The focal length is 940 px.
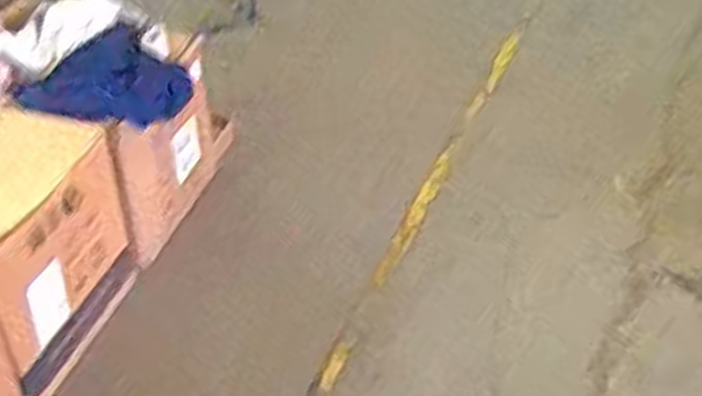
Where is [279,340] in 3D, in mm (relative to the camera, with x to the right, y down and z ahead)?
(-143, 283, 1873)

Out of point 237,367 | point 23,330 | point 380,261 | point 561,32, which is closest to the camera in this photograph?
point 23,330

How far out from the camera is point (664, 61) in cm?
250.6

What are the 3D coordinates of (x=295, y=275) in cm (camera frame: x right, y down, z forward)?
(-11.9, 16.5, 200.4)

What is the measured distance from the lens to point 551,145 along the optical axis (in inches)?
91.32

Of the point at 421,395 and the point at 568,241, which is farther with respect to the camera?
the point at 568,241

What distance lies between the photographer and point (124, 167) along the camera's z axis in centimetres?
186.3

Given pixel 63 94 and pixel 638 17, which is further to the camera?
pixel 638 17

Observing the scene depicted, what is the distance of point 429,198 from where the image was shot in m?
2.209

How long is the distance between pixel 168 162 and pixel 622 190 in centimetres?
101.1

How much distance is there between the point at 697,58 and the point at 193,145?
131.4cm

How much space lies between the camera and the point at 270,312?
1.927 m

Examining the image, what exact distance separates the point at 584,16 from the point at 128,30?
4.370ft

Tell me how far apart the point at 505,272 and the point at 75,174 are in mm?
910

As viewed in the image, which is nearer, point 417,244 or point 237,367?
point 237,367

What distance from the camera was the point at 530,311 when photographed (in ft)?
6.321

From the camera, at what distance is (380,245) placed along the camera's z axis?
2092mm

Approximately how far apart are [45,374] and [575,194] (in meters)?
1.219

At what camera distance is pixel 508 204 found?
2191 mm

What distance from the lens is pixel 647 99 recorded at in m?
2.411

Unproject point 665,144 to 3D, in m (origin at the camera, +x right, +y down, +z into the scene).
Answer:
(0.725, -0.125, 2.283)

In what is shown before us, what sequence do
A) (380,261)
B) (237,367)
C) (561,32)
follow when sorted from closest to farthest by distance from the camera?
(237,367)
(380,261)
(561,32)

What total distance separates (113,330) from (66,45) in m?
0.618
